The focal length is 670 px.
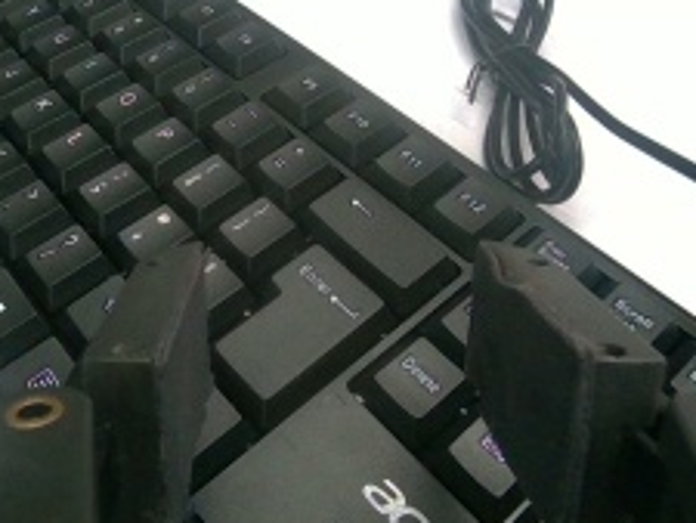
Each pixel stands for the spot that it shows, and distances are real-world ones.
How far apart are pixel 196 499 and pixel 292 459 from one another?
0.062ft

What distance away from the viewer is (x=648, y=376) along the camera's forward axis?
7.2 centimetres

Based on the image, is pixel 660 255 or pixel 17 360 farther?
pixel 660 255

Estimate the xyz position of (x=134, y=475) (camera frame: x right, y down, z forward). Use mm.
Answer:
(-24, 24, 72)

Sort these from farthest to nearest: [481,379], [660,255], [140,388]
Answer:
1. [660,255]
2. [481,379]
3. [140,388]

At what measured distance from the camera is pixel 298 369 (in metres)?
0.133

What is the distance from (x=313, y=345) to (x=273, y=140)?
6.0 centimetres

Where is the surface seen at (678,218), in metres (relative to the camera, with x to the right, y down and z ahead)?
(0.089, -0.012, 0.192)

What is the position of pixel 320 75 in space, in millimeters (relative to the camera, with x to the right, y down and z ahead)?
(-8, -51, 185)

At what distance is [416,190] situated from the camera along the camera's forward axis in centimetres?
16.1

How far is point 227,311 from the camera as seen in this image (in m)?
0.142

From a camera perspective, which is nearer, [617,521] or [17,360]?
[617,521]

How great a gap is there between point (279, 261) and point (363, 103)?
0.176ft

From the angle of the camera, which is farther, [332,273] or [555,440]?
[332,273]

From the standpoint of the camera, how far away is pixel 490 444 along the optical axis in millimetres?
126

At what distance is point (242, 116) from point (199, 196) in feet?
0.095

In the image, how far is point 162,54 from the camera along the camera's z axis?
0.189 meters

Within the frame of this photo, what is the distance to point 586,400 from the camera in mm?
72

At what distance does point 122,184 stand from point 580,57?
0.525 ft

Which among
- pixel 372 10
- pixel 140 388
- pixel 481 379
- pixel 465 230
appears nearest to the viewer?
pixel 140 388

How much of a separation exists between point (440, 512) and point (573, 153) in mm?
97

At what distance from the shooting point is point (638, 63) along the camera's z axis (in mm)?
234

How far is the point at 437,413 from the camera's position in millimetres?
130
